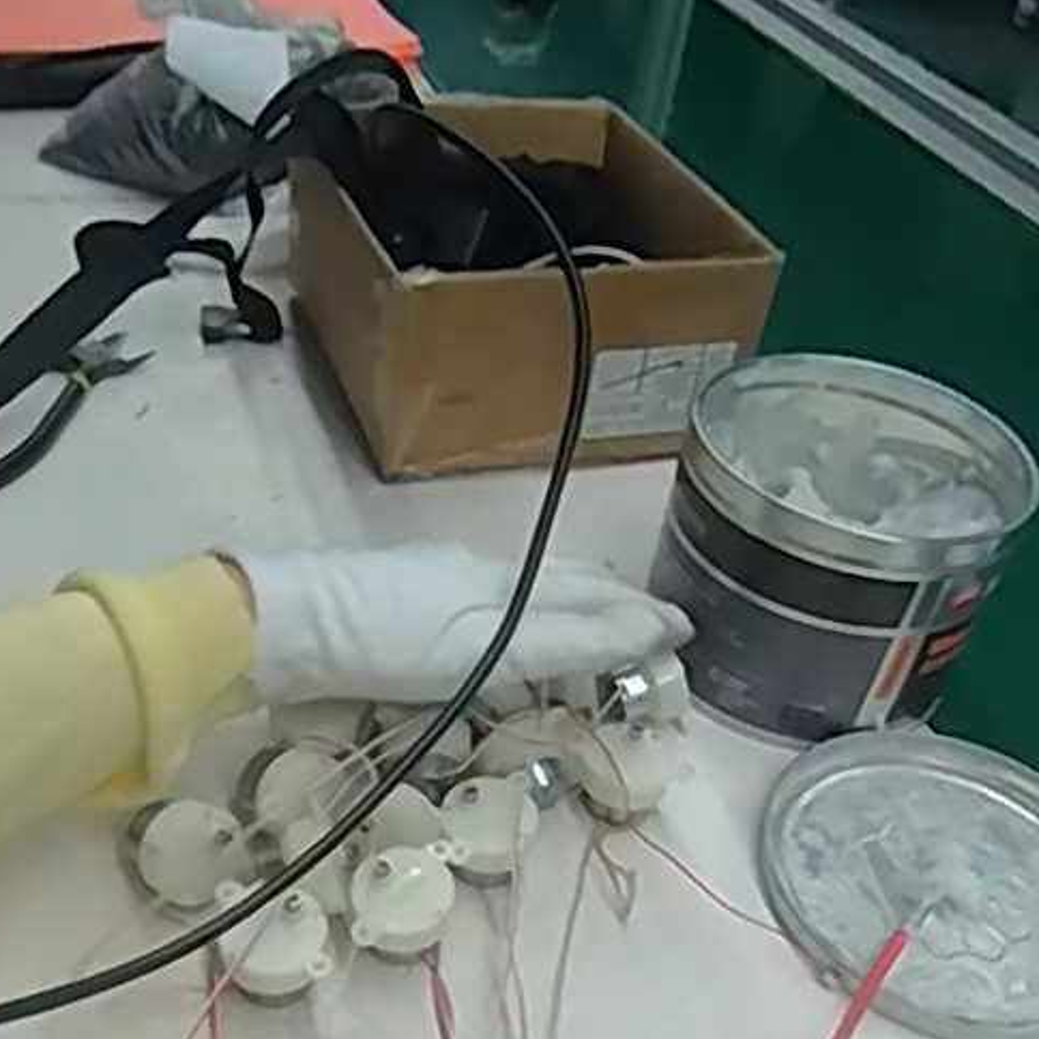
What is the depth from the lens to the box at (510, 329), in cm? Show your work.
Opposite edges: (288, 267), (781, 267)
Physical span across the view ≈ 25.8 cm
Span in the image = 781 - 288 = 493 px
Focal length ≈ 1230 px
Depth = focal length * physical span / span in the image = 1230 * 25.8 / 493 = 64.4 cm
